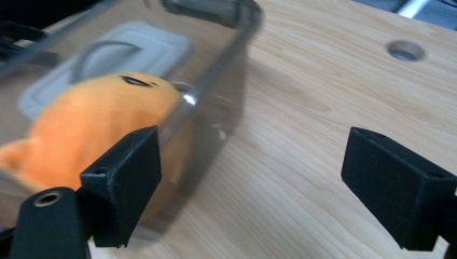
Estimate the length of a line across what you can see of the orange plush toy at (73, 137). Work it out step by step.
Real span ~ 12.6 cm
Endpoints: (18, 180), (152, 77)
Span in the image = sqrt((152 - 18)**2 + (180 - 77)**2) = 169 px
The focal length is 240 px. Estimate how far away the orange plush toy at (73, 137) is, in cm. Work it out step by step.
Distance = focal length * real span / span in the image = 240 * 12.6 / 169 = 17.9 cm
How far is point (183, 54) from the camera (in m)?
0.379
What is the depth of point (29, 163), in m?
0.152
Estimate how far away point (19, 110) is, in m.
0.323
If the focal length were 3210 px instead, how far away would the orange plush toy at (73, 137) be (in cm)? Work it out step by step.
Distance = focal length * real span / span in the image = 3210 * 12.6 / 169 = 239.3 cm
